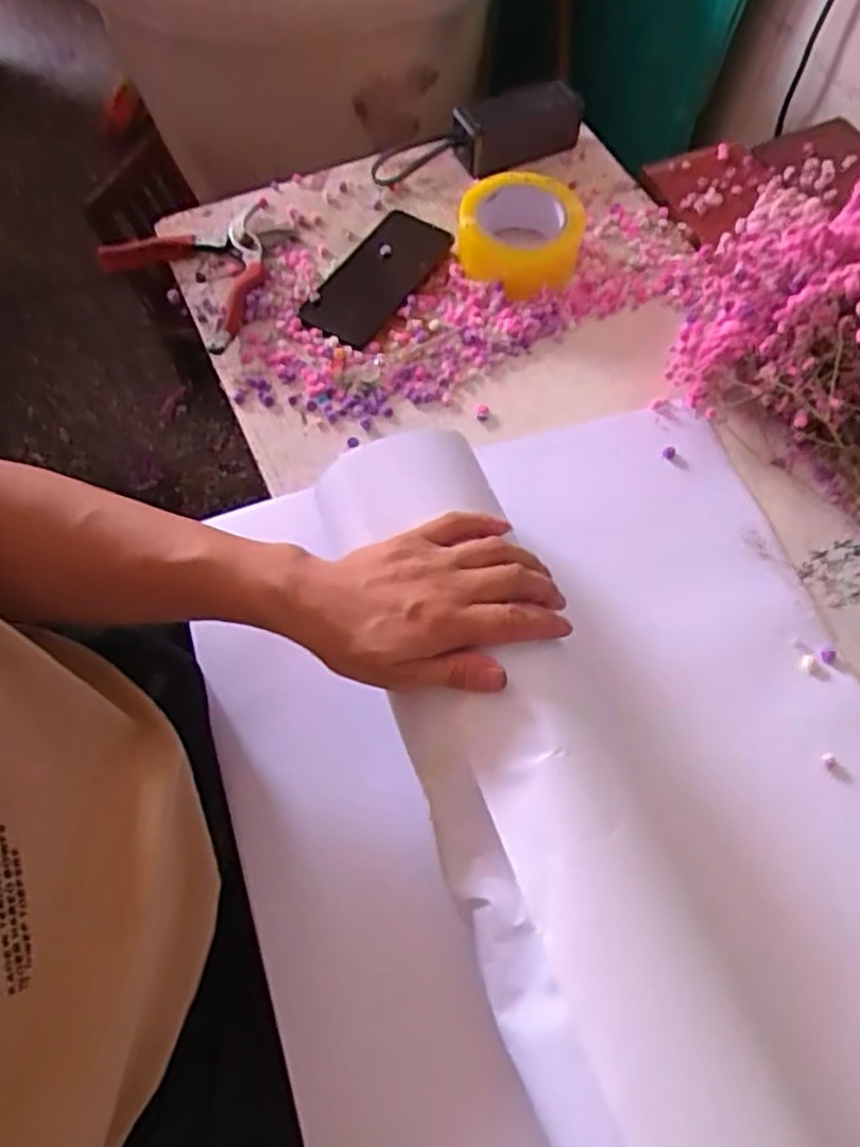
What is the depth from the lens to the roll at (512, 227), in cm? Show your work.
Edge pixels: (455, 234), (583, 234)
Actual span across the view ≈ 11.9 cm
Span in pixels = 583 - 455 = 128 px
Focal length ≈ 750 px
Depth = focal length · actual span / span in pixels = 750 · 11.9 / 128 = 69.7 cm
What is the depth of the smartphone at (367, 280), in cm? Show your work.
Edge pixels: (429, 223), (326, 335)
Actual span across the view ≈ 14.3 cm
Span in pixels = √((429 - 326)² + (335 - 223)²) = 152 px
Depth = focal length · actual span / span in pixels = 750 · 14.3 / 152 = 70.6 cm
